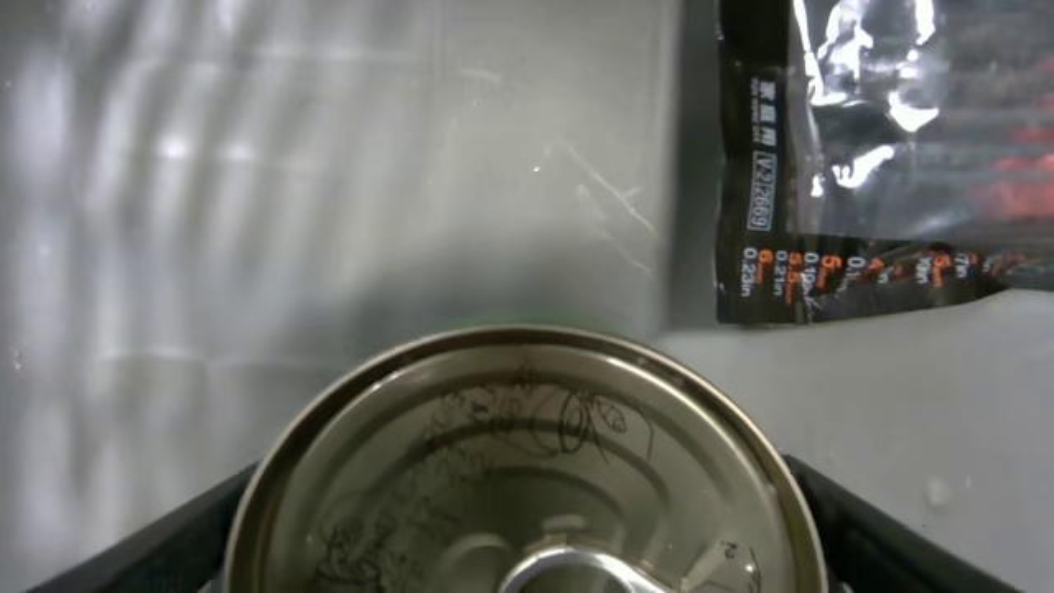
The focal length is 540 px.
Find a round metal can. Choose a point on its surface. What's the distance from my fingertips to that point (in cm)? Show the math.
Where the fingertips would meet: pixel (522, 486), depth ≈ 9.5 cm
Round metal can: pixel (527, 462), depth ≈ 6.7 cm
Ahead = object depth − fingertip depth = 6.7 − 9.5 = -2.8 cm
Right of the fingertips ≈ 0.1 cm
Down from the fingertips ≈ -1.3 cm
Distance = √(ahead² + right² + down²) = √((-2.8)² + 0.1² + (-1.3)²) = 3.1 cm
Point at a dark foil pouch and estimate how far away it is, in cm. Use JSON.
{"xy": [891, 149], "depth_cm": 8.3}
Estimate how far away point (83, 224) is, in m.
0.099
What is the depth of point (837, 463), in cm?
9.8
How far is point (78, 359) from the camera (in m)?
0.100
